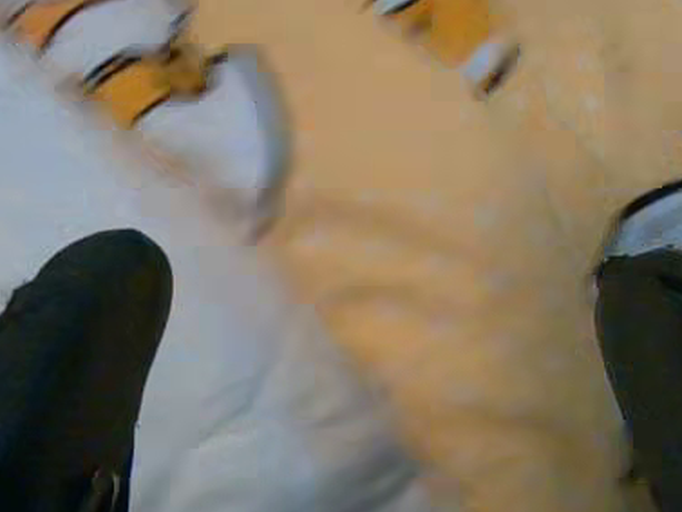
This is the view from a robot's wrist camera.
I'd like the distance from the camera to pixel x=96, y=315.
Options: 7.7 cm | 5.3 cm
7.7 cm
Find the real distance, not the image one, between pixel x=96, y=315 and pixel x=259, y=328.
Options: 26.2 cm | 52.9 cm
26.2 cm
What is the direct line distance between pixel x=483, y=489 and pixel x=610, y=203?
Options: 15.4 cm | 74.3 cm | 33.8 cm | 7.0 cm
15.4 cm
